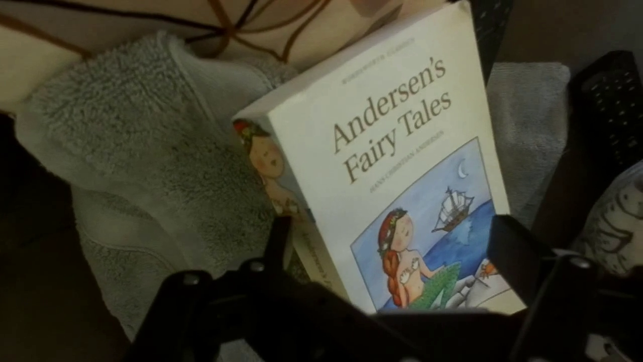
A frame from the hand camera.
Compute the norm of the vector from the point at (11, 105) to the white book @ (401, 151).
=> I'd say 6.0 inches.
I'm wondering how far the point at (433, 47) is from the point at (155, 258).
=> Looks like 7.2 inches.
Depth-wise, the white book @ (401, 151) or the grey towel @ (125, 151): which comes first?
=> The grey towel, it seems.
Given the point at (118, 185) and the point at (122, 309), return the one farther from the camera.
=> The point at (122, 309), by depth.
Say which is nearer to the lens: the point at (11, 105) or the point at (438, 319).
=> That's the point at (438, 319).
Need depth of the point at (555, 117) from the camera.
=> 13.5 inches or so.
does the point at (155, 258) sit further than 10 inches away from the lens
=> Nope.
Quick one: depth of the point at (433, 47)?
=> Its depth is about 6.9 inches.
